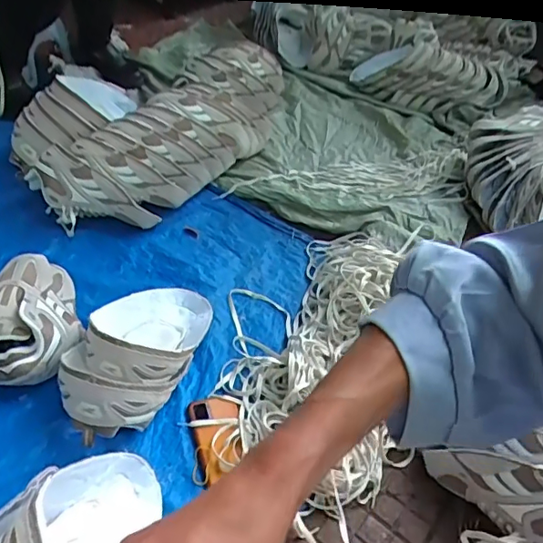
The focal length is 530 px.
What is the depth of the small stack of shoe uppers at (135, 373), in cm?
82.1
